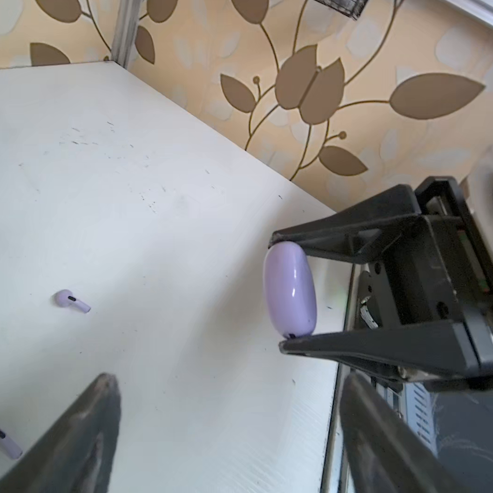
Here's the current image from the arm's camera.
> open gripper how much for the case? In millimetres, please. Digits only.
26
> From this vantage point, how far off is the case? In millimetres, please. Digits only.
151
